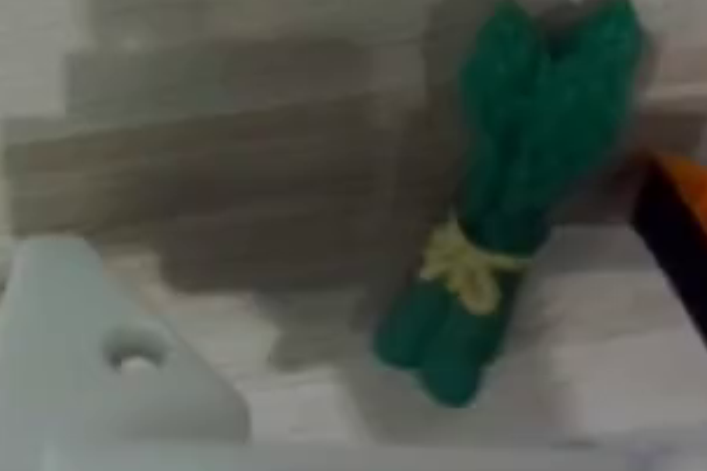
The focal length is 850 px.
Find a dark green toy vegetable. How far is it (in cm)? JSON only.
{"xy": [514, 187], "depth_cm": 17.0}
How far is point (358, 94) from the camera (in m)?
0.18
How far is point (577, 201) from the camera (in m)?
0.20
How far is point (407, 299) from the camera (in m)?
0.20
